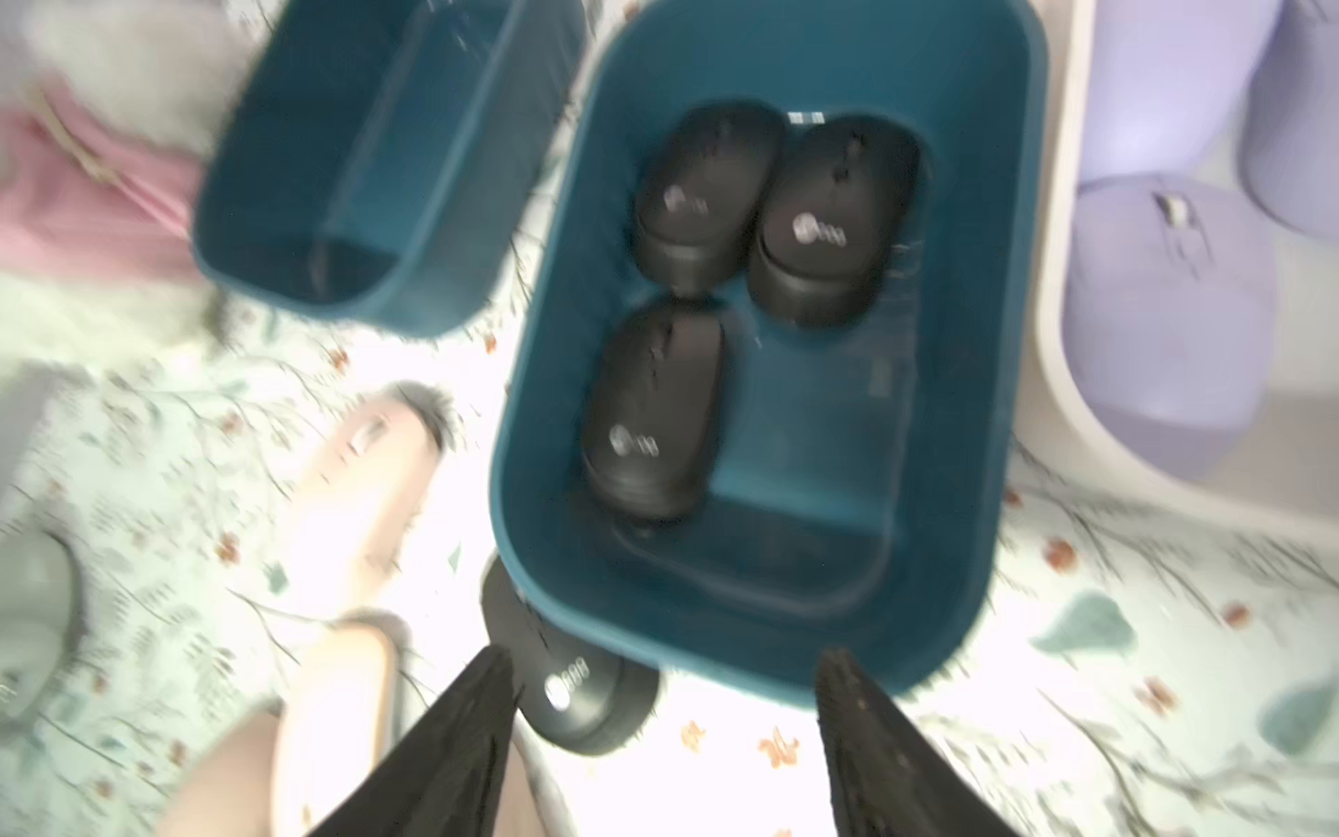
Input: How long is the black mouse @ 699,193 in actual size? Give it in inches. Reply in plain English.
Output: Roughly 3.9 in.
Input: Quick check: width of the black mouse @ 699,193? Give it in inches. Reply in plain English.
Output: That'd be about 2.3 in.
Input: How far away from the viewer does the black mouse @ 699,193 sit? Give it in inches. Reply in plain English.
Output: It's roughly 8.9 in from the lens.
